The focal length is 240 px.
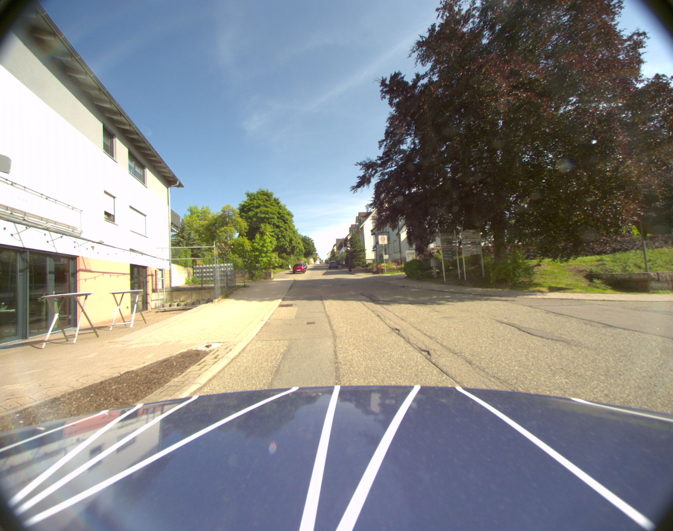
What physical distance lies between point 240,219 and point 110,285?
51.4 ft

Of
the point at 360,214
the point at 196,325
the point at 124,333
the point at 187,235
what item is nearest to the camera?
the point at 196,325

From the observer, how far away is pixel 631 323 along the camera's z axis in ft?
18.0

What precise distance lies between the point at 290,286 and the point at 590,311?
14.2 m

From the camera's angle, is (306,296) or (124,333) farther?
(306,296)

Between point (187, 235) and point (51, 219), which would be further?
point (187, 235)

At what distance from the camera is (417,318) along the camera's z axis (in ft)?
21.7

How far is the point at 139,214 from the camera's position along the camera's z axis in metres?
12.5

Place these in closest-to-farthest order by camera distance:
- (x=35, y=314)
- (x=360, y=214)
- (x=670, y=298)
(x=670, y=298) → (x=35, y=314) → (x=360, y=214)

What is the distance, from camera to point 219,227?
24267 millimetres

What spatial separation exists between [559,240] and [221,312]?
14.1 metres

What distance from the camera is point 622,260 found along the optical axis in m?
11.6

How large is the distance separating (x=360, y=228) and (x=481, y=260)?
3026cm

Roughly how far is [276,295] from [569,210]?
12.6 m

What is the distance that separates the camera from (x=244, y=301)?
1072cm

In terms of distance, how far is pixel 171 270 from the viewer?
16285mm

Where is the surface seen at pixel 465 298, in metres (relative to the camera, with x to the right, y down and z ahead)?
(5.17, 1.22, 9.58)

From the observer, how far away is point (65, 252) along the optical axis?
7.66m

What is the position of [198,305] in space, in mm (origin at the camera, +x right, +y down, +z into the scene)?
(-7162, 1894, 12151)

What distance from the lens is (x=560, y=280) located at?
432 inches

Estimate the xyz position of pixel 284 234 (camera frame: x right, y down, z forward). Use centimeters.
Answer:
(-655, -409, 2910)

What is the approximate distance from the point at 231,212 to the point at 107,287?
15425 mm

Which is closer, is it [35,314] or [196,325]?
[196,325]
